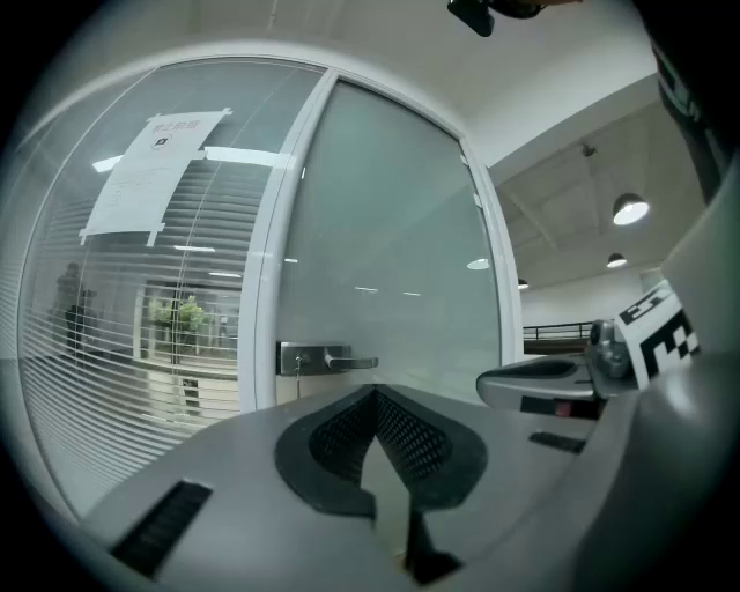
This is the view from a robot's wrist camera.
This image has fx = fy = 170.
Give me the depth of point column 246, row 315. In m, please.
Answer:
roughly 0.288 metres
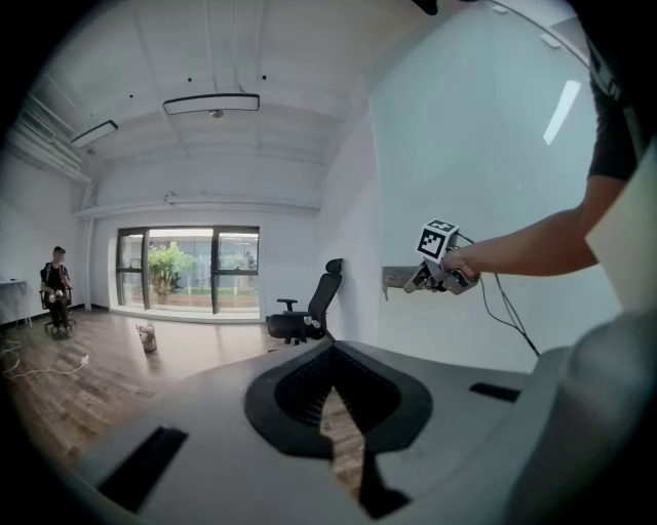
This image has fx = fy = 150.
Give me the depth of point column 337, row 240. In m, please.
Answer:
roughly 1.949 metres
